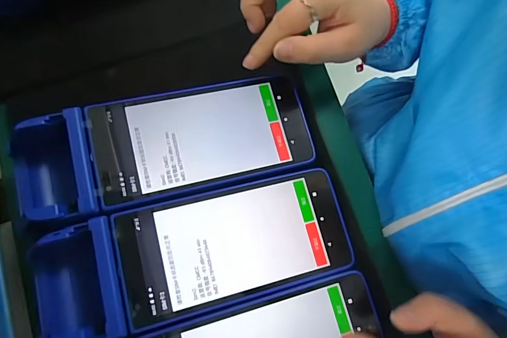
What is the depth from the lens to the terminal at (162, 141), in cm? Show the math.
Edge pixels: (14, 174), (308, 126)
Physical size parallel to the image plane ≈ 22.2 cm
Apparent size = √((308 − 14)² + (174 − 126)²) = 298 px
Focal length ≈ 360 px
Distance from the camera = focal length × physical size / apparent size = 360 × 22.2 / 298 = 26.8 cm
